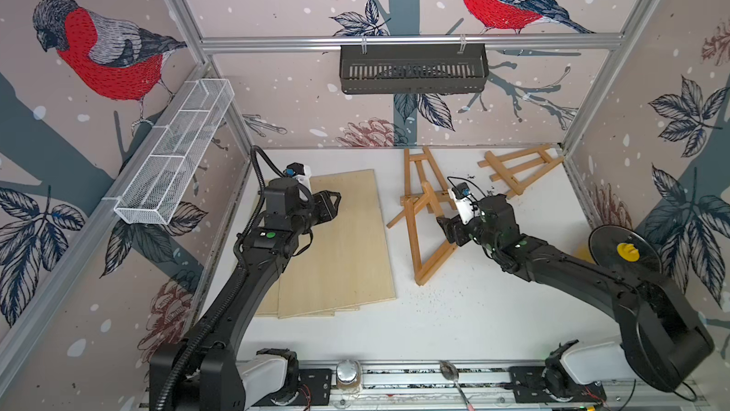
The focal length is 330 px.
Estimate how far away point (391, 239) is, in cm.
98.3
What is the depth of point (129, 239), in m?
0.721
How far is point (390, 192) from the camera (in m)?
1.076
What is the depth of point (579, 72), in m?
1.038
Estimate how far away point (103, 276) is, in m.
0.652
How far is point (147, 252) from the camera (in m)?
0.773
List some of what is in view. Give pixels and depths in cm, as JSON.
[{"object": "white wire mesh basket", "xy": [154, 191], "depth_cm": 72.0}, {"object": "black hanging basket", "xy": [381, 69], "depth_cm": 107.7}]
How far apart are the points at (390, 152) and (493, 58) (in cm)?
47.6
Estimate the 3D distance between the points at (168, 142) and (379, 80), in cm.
60.3
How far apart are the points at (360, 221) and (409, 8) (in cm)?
61.9
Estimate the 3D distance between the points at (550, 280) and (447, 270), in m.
0.372
